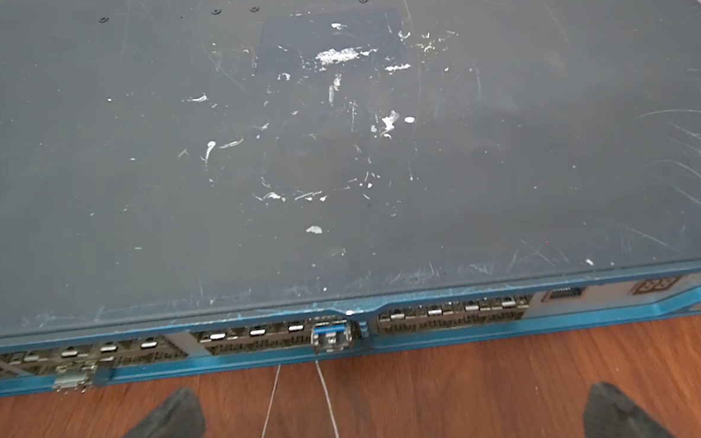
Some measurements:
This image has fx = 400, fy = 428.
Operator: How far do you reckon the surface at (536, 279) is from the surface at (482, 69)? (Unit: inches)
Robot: 4.5 inches
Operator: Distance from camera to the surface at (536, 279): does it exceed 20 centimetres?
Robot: No
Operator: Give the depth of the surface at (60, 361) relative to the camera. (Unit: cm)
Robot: 16.2 centimetres
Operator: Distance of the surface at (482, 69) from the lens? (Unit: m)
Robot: 0.201 metres
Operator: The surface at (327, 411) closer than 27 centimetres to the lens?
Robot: Yes
